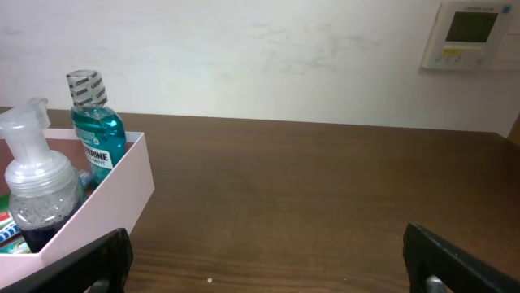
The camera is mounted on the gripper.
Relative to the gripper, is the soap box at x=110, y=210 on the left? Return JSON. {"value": true}
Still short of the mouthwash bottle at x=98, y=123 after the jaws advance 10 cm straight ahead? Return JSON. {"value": true}
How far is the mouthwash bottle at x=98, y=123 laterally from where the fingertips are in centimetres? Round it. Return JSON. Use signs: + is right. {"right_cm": -18}
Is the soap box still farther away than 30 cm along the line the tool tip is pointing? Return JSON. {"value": false}
